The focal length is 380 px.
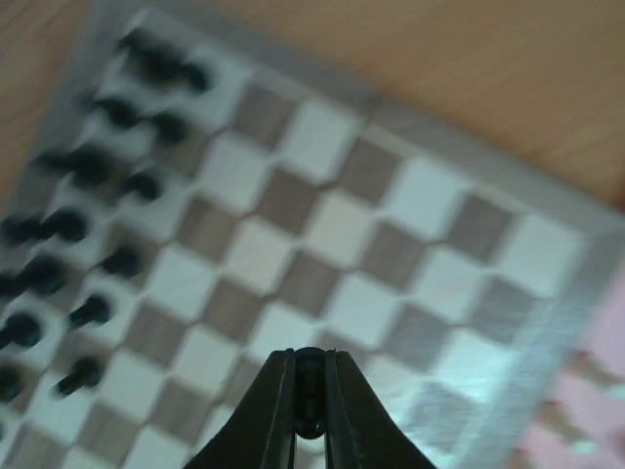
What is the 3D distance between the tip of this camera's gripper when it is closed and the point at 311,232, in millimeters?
97

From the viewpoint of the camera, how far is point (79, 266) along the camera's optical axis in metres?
0.19

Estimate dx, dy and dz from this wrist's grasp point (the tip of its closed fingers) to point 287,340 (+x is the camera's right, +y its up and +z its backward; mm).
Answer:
(-11, -17, -94)

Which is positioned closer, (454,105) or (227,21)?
(227,21)

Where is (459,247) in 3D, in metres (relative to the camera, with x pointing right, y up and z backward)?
(0.072, -0.005, -0.182)

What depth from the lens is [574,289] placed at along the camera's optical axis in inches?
7.15

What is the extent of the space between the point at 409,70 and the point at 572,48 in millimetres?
84

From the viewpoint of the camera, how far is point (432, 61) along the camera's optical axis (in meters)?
0.20

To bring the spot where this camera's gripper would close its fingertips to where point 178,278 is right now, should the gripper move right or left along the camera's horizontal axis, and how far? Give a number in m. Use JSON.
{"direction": "left", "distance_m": 0.066}

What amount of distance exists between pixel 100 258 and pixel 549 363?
0.753 ft

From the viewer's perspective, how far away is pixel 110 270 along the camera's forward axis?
190 millimetres

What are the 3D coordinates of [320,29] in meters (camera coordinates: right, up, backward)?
(0.006, 0.110, -0.201)

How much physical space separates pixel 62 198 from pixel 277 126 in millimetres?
115

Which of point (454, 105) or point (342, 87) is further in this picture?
point (454, 105)

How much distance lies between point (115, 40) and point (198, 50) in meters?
0.04

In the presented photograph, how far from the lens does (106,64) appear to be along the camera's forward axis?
7.26 inches

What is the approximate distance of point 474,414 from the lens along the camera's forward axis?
18.9 centimetres

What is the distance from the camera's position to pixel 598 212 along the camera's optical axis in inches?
7.00

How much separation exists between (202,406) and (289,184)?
121 millimetres

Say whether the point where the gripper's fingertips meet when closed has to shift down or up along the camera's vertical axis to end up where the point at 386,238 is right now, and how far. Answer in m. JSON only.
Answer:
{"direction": "up", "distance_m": 0.033}

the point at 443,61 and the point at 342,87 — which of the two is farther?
the point at 443,61

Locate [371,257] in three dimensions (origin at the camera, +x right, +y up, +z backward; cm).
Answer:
(3.0, -1.0, -18.4)

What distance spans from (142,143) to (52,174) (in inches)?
1.96

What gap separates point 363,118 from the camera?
179mm

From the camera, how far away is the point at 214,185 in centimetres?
18.6
